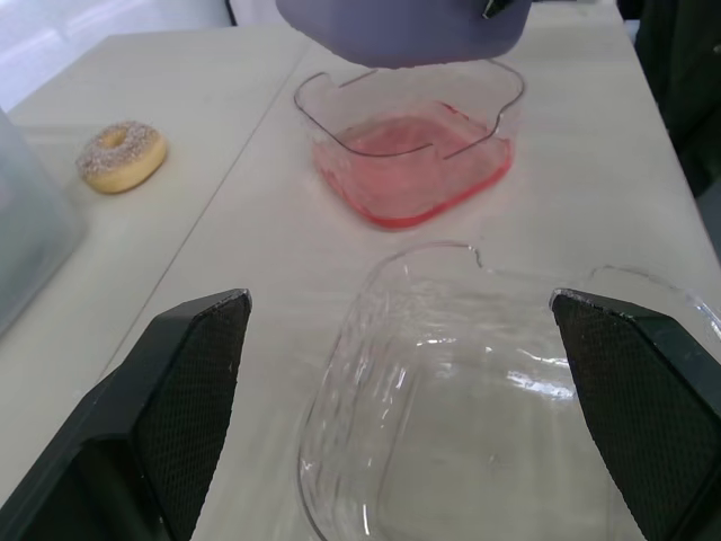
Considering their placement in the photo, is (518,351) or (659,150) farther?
(659,150)

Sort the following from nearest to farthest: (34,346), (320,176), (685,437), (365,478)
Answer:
(685,437)
(365,478)
(34,346)
(320,176)

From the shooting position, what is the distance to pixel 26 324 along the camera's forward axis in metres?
0.331

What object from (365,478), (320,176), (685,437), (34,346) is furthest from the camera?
(320,176)

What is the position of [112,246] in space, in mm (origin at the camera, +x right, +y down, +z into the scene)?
(-213, -21, 376)

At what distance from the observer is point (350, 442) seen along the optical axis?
234 millimetres

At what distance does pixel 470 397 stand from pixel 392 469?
0.188 ft

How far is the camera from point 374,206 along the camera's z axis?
12.57 inches

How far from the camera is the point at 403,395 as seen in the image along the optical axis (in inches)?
9.83

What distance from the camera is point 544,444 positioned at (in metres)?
0.220

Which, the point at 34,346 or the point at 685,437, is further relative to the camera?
the point at 34,346

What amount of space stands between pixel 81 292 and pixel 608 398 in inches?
14.73

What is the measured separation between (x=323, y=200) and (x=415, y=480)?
0.232 metres

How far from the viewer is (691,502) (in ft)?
0.198

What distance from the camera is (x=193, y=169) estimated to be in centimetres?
43.0

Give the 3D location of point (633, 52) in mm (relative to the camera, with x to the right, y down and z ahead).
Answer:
(281, -227, 454)

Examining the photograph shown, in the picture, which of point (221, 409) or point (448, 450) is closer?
point (221, 409)

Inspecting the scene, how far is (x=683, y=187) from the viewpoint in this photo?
32.4 cm

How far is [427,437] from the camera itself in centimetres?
23.2

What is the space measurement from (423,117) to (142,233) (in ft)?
0.904

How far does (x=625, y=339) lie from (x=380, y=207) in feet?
0.834

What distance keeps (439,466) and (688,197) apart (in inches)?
10.45

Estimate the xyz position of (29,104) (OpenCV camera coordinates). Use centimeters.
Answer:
(-43.8, -22.0, 57.8)
